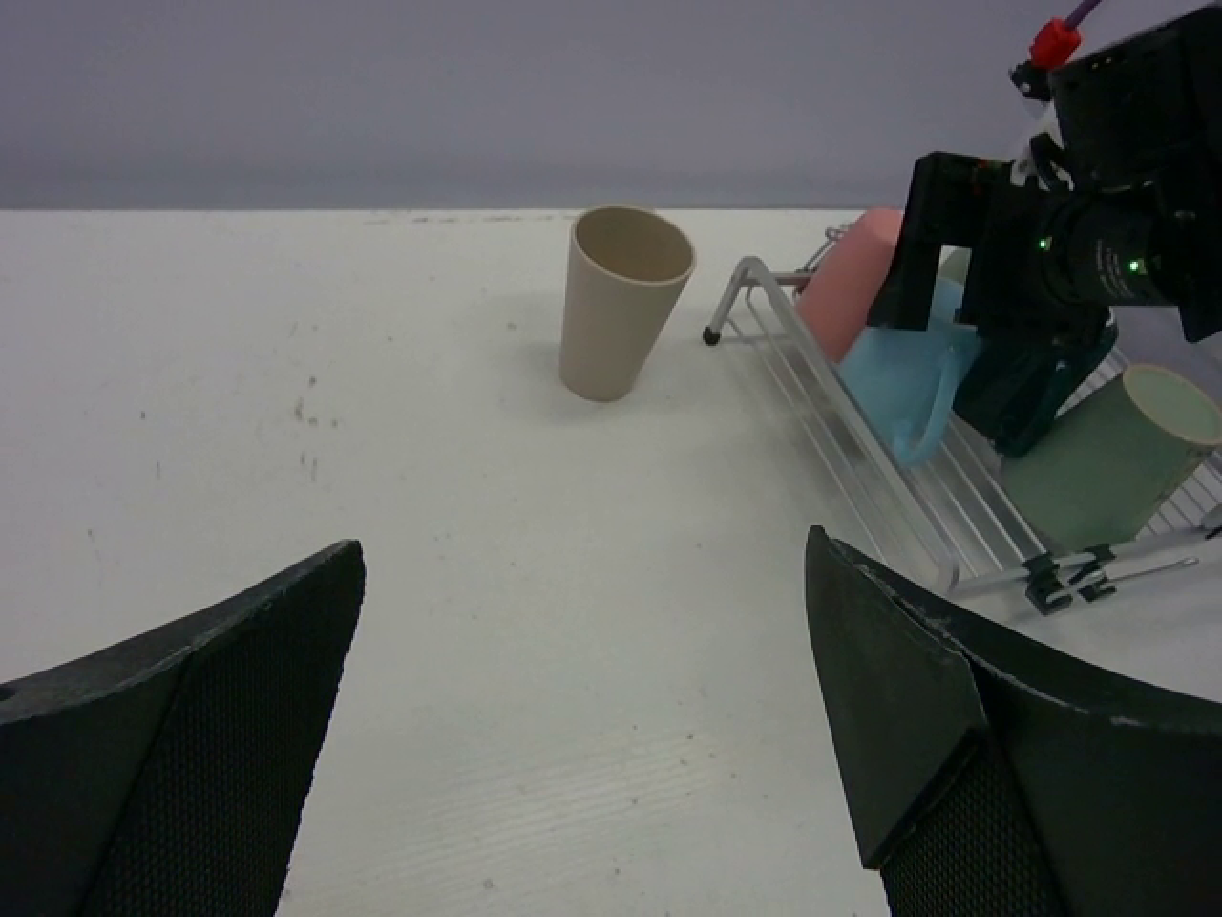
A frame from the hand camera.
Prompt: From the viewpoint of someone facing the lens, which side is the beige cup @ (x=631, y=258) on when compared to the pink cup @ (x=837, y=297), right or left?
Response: right

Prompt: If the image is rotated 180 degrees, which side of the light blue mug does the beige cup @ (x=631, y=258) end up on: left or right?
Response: right

